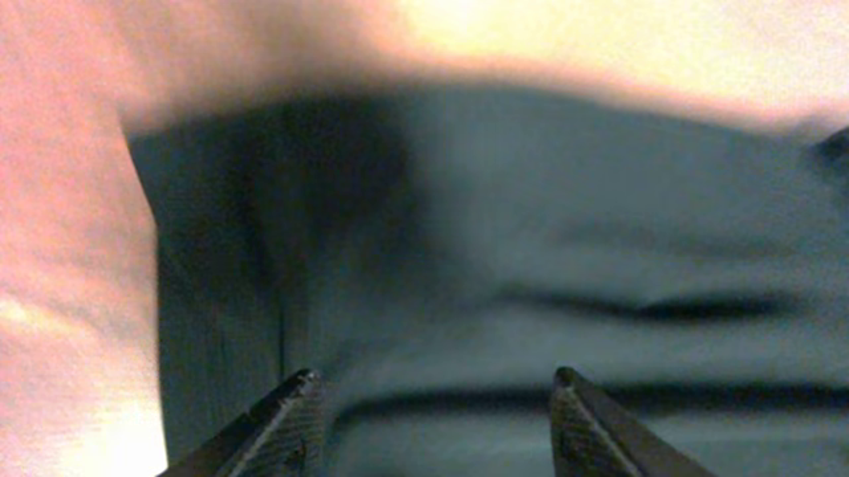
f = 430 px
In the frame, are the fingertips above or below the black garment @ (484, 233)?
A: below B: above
A: below
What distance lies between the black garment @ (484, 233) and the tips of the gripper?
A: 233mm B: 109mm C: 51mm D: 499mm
B: 109mm
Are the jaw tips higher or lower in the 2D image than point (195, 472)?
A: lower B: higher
B: higher
